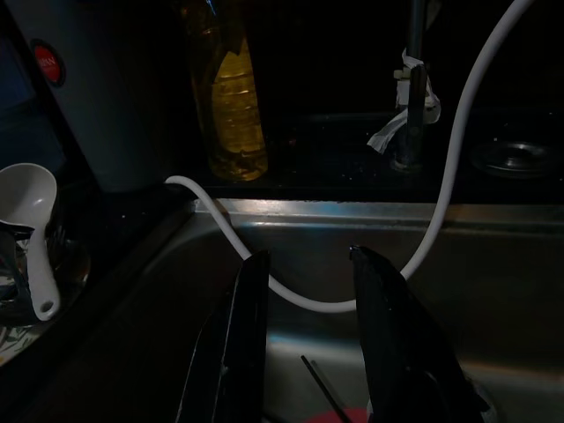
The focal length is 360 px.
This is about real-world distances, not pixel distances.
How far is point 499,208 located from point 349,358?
234mm

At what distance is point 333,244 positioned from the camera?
38.2cm

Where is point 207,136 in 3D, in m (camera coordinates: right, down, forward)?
(-0.090, -0.082, 0.433)

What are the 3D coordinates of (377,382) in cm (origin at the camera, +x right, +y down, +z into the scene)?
(2.1, 4.0, 7.8)

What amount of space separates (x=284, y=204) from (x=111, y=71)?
0.230m

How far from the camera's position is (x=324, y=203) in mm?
381

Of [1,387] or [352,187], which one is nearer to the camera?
[1,387]

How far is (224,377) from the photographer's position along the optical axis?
0.064 metres

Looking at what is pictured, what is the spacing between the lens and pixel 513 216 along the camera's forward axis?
0.327 meters

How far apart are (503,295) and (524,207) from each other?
0.090 metres

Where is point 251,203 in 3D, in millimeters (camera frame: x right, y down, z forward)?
(-34, 0, 409)

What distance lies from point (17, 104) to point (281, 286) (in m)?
0.411

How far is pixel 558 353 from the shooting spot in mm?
356

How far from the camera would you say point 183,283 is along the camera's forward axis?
38.7cm

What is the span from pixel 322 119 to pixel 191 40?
174 millimetres

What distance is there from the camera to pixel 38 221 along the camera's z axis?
1.238 feet

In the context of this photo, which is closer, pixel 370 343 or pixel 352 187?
pixel 370 343

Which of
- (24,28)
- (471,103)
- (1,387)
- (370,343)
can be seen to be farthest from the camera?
(24,28)

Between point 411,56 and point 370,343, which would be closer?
point 370,343

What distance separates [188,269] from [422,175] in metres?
0.272

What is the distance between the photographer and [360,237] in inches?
14.57

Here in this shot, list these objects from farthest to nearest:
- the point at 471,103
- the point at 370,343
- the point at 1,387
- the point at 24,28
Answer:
the point at 24,28
the point at 471,103
the point at 1,387
the point at 370,343

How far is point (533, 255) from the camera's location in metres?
0.324
